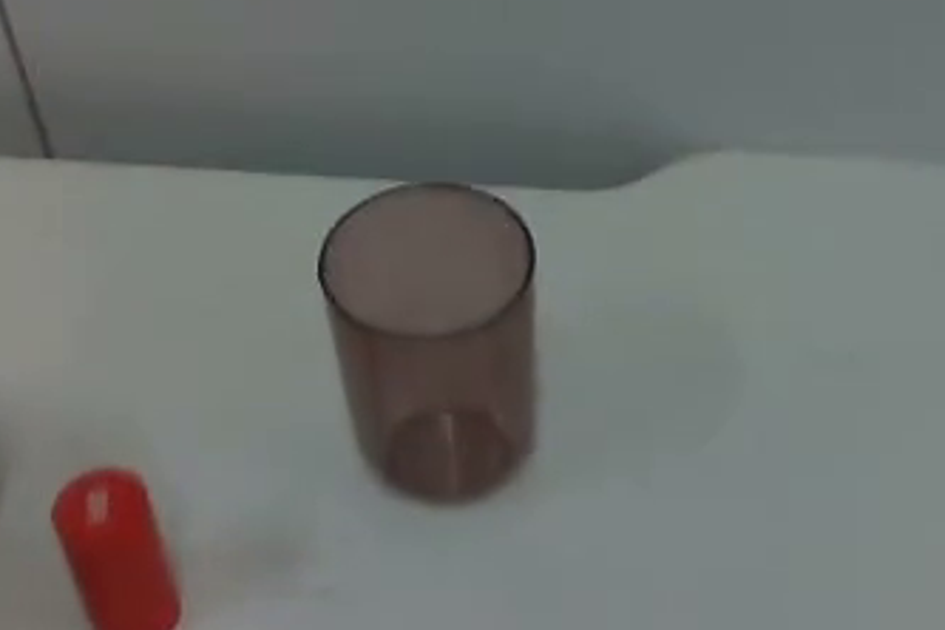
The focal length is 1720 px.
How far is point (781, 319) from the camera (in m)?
0.667
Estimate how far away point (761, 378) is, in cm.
64.6
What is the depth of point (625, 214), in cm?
71.0
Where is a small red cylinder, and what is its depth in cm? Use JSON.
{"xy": [103, 517], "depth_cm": 52.9}
